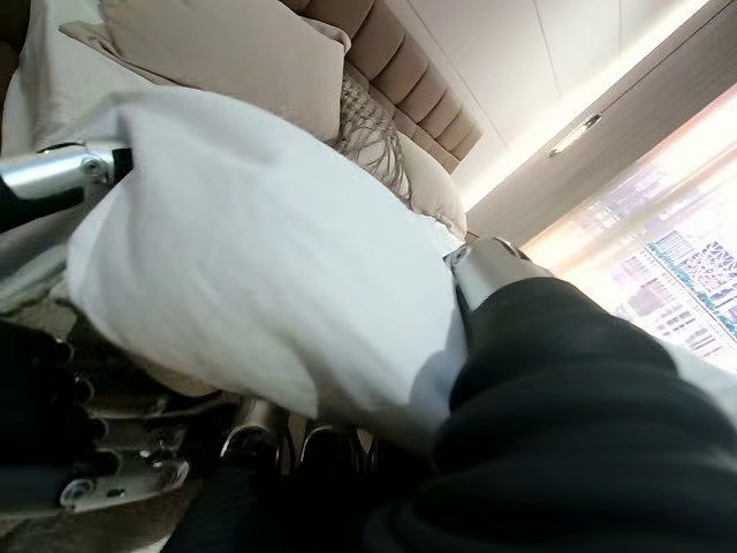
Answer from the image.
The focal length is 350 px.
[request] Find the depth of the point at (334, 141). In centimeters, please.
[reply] 111 cm
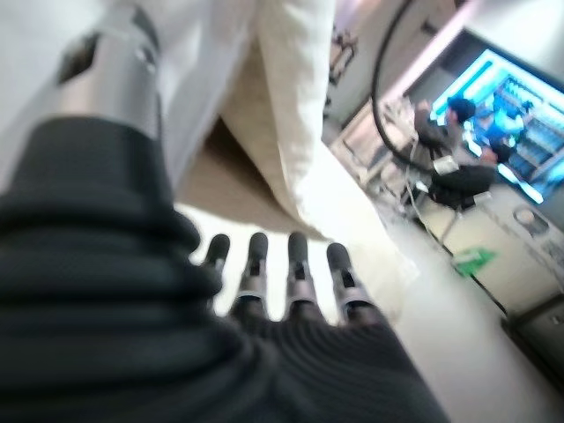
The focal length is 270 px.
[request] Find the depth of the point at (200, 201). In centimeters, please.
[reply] 33 cm
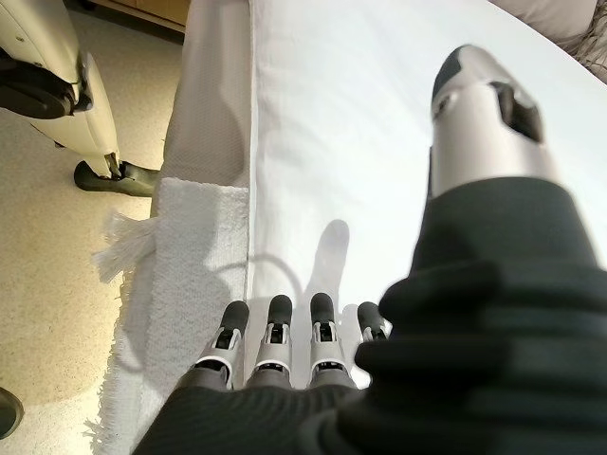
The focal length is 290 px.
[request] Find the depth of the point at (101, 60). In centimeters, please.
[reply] 70 cm
